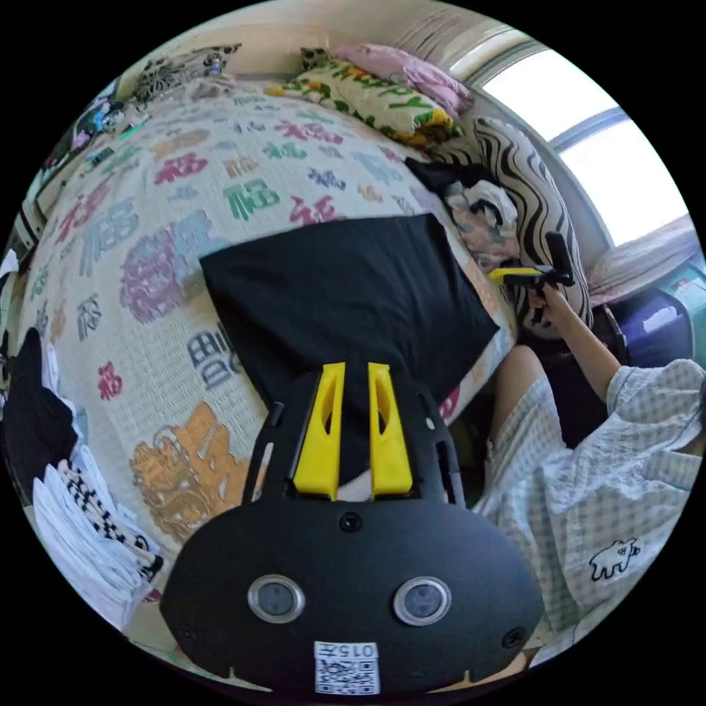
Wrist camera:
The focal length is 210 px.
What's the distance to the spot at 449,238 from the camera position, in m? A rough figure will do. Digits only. 0.49
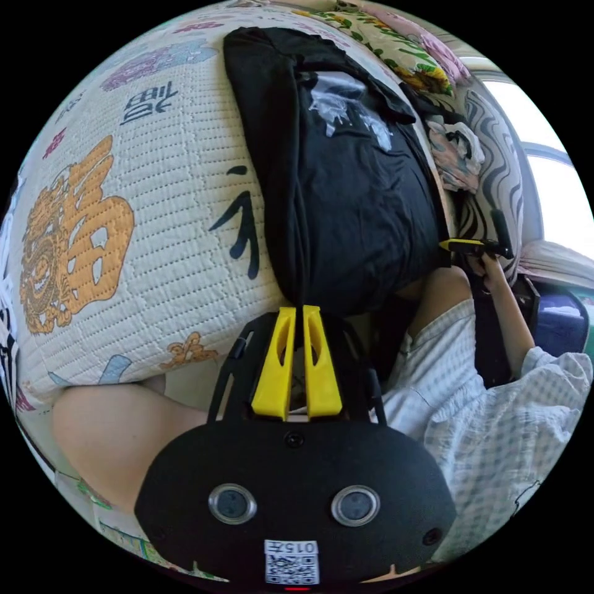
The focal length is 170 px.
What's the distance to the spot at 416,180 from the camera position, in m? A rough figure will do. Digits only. 0.24
